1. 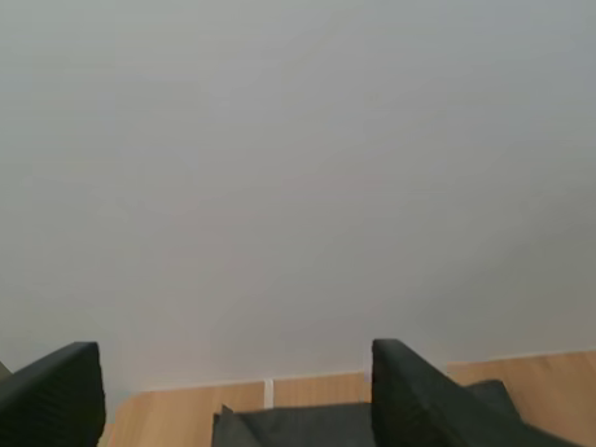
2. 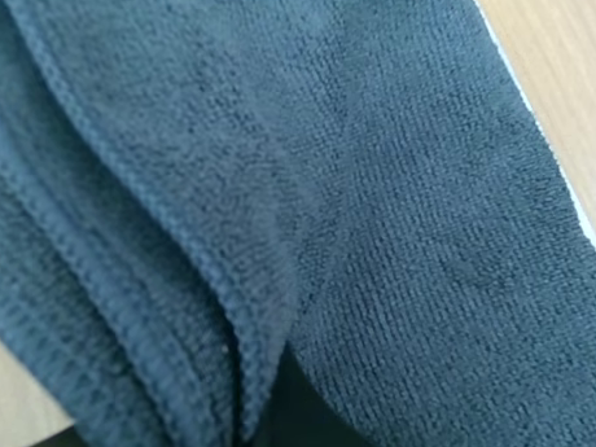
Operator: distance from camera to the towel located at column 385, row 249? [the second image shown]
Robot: approx. 6.3 in
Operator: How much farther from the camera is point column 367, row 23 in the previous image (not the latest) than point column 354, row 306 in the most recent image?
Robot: 7.1 in
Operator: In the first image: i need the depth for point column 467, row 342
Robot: approx. 21.3 in
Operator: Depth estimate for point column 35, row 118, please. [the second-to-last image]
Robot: approx. 14.9 in
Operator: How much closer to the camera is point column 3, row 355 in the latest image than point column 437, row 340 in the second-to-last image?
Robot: 15.8 in
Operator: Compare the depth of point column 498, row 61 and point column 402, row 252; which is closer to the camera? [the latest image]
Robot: point column 402, row 252
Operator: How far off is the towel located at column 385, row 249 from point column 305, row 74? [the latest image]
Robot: approx. 2.5 in
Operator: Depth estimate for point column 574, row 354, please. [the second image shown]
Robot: approx. 6.2 in
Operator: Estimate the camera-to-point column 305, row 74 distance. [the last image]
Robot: approx. 6.6 in
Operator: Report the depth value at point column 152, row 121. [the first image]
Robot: approx. 14.9 in
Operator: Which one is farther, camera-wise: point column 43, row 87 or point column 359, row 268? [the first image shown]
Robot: point column 359, row 268
